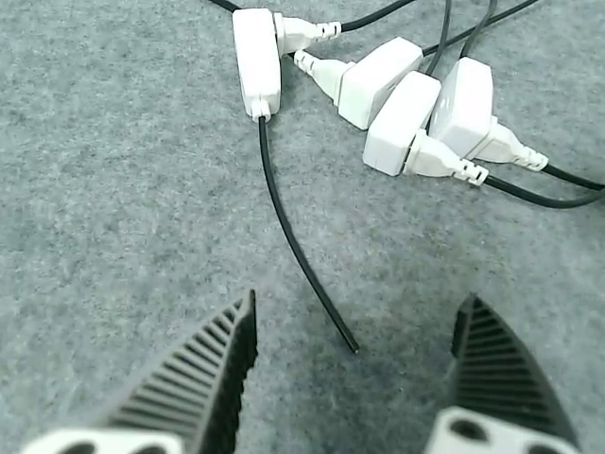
camera to the point at x=297, y=320 distance pls
Measure in cm.
Answer:
around 17.2 centimetres
depth of the point at x=66, y=207
Measure in cm.
Answer:
around 17.9 centimetres
please estimate depth for the point at x=86, y=270
Measure in cm.
Answer:
around 17.1 centimetres
Camera distance of the point at x=160, y=29? Measure in cm.
Answer:
around 21.7 centimetres
Is it the point at x=96, y=352 or the point at x=356, y=155 that's farther from the camera?
Answer:
the point at x=356, y=155
Could you estimate how far the point at x=402, y=98 is from the camera? Measure in cm.
Answer:
around 18.3 centimetres
How far is the point at x=297, y=320 located from the point at x=356, y=155? Measure in cm.
Answer:
around 8.0 centimetres
What is the true 3D distance from the point at x=160, y=29 to the point at x=86, y=270? Measure in cm.
Answer:
around 12.6 centimetres
